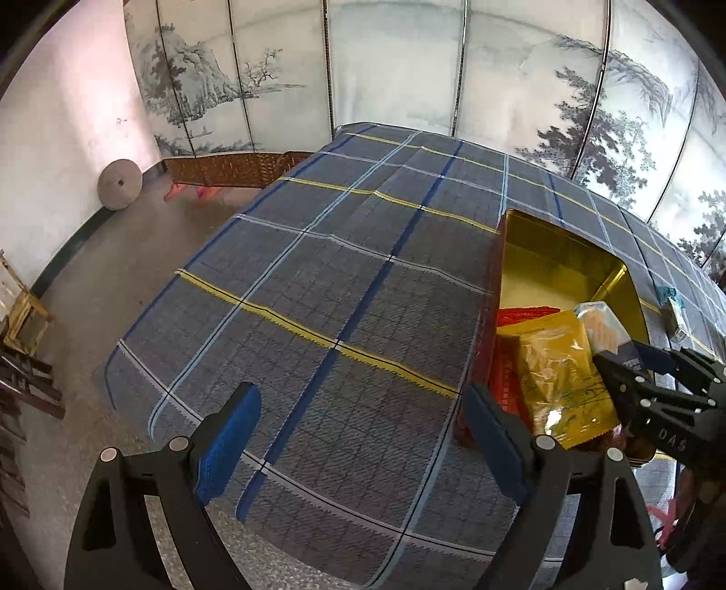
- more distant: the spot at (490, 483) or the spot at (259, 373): spot at (259, 373)
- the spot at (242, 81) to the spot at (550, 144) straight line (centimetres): 134.2
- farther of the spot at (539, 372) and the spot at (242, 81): spot at (242, 81)
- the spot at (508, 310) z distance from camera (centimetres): 19.5
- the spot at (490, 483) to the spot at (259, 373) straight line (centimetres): 18.9
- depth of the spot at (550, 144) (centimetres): 70.8
